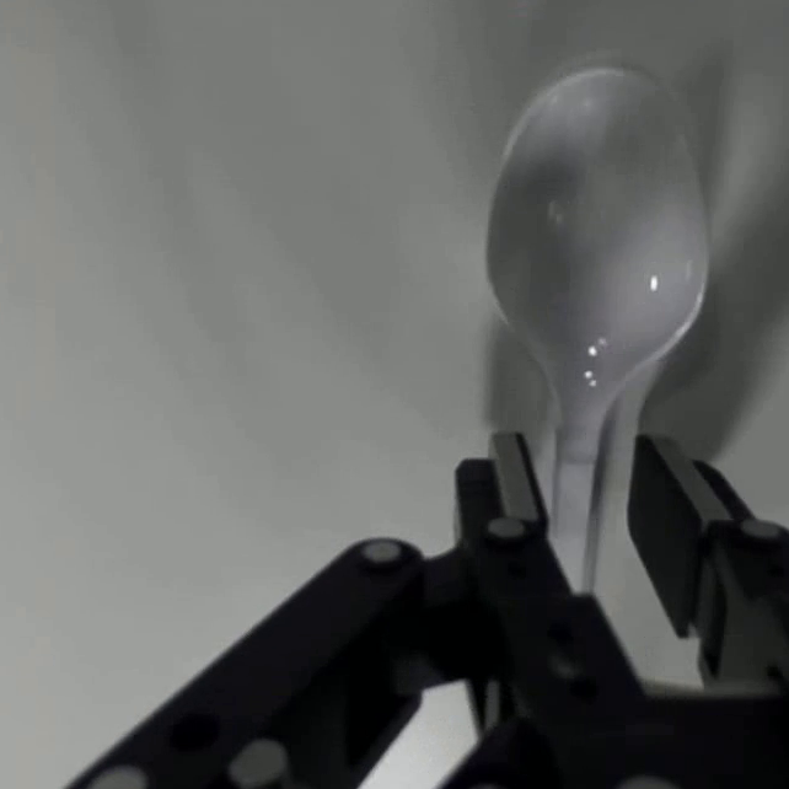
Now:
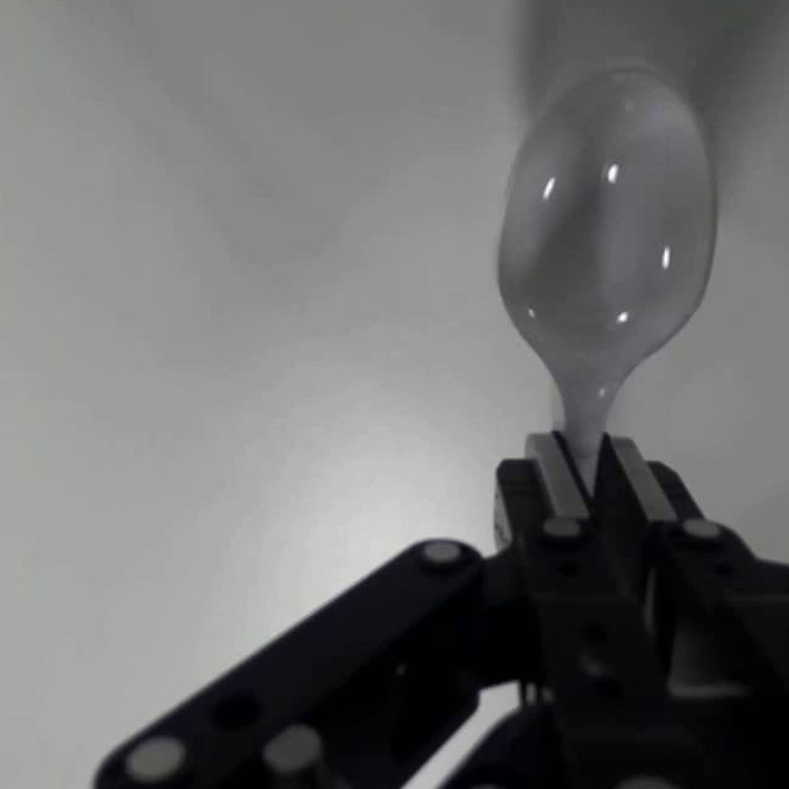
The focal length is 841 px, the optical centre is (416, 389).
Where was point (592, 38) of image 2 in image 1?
[767, 404]
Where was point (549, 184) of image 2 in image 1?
hidden
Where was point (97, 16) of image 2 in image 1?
[311, 324]
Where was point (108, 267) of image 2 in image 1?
[256, 539]
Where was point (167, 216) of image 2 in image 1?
[326, 501]
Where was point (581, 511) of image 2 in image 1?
on the gripper
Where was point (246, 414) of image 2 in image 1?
hidden
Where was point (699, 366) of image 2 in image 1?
out of view
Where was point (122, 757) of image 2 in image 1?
on the gripper
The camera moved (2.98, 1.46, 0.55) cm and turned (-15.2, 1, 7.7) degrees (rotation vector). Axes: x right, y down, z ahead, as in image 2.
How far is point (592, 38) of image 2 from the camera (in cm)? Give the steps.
In image 1: (767, 404)
Lens distortion: small
Without the rotation = (767, 404) rotated by (15.2, -1, -7.7) degrees = (747, 129)
Parallax in x = 747 − 592 = 155 px
Pixels from centre = 747 − 416 = 331 px
Depth = (focal length × move right − pixels from centre × move ahead) / parallax = (841 × 2.98 − 331 × 0.55) / 155 = (2506.18 − 182.05) / 155 = 2324.13 / 155 = 15.0 cm
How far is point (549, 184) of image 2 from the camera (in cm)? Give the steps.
In image 1: hidden, so can't triangulate
Depth by eye ≈ 16.1 cm
